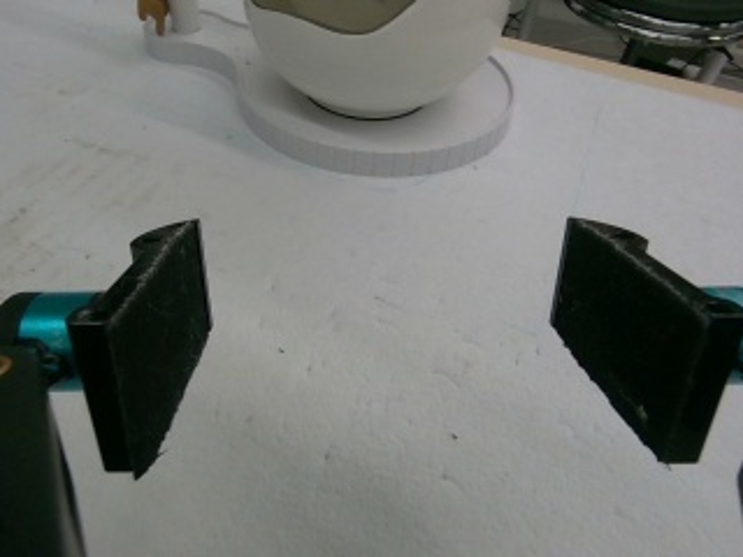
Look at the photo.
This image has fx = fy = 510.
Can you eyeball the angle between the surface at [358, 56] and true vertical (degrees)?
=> 12
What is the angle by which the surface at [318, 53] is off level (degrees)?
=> 75
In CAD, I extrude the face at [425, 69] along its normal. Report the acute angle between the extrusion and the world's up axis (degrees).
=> 77
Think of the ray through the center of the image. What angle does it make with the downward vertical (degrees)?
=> 42
